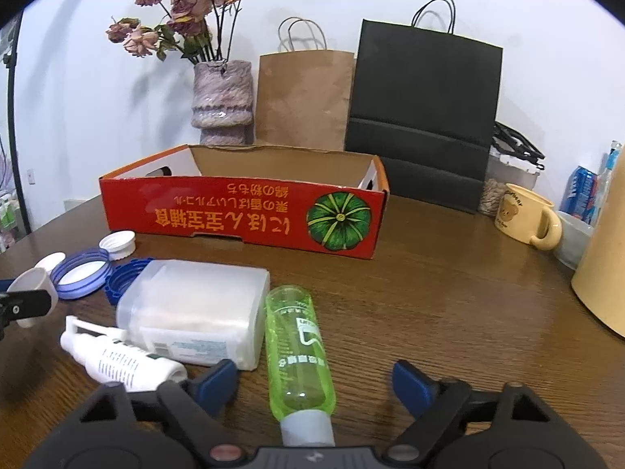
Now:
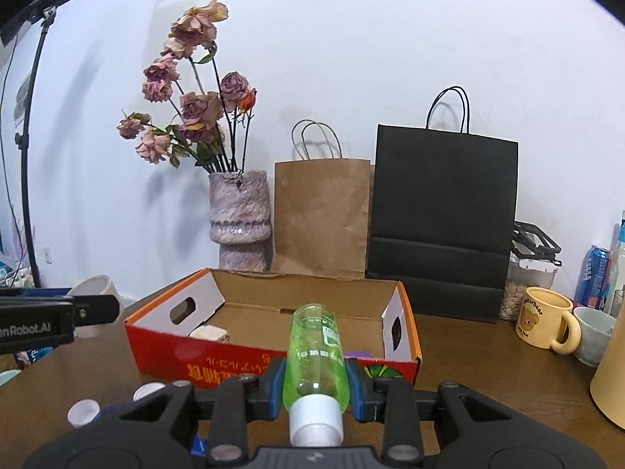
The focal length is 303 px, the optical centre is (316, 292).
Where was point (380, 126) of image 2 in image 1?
[365, 21]
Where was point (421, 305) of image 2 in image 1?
[398, 186]
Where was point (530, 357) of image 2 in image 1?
[509, 244]
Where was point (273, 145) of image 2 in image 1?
[259, 42]
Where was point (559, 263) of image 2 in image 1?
[542, 167]
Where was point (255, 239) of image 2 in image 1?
[236, 122]
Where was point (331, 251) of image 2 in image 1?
[310, 134]
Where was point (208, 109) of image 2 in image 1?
[197, 4]
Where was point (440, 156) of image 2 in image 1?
[423, 50]
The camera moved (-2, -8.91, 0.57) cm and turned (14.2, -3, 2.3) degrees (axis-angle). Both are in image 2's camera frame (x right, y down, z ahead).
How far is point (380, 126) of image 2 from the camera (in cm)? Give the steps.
In image 1: (365, 21)
Lens distortion: too large to triangulate
Depth by eye: about 45.4 cm
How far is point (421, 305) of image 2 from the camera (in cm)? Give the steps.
In image 1: (398, 186)
Lens distortion: too large to triangulate
Depth by eye: about 52.1 cm
